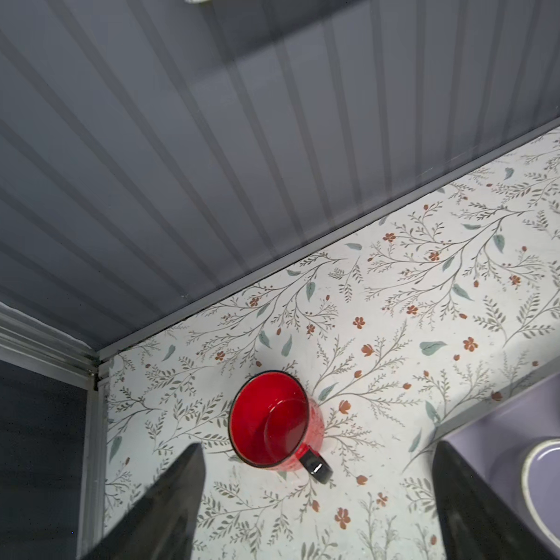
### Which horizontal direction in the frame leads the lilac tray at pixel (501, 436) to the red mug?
left

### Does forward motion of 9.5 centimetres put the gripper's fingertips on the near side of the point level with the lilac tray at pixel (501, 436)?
yes

